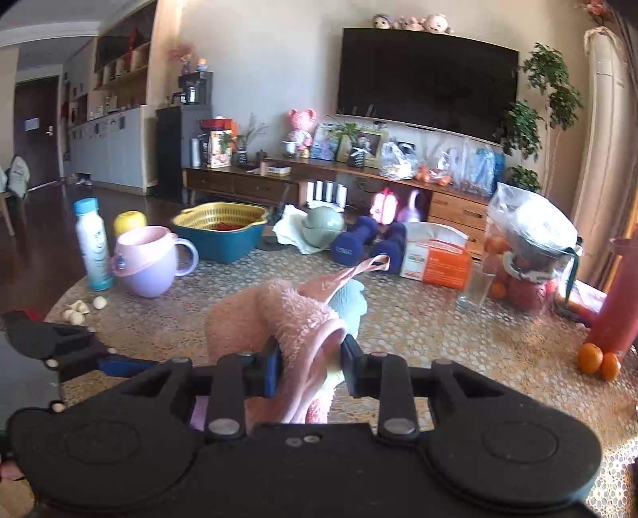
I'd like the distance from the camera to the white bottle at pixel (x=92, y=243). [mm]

roughly 382 millimeters

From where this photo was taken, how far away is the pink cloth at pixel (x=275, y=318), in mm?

roughly 128 millimeters

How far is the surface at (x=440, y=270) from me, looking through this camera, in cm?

roughly 51.3 centimeters

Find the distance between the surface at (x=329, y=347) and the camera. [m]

roughly 0.125 meters

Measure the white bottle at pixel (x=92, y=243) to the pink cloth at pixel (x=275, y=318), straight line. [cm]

roughly 43.1 centimeters

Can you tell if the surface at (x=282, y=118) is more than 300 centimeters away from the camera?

no

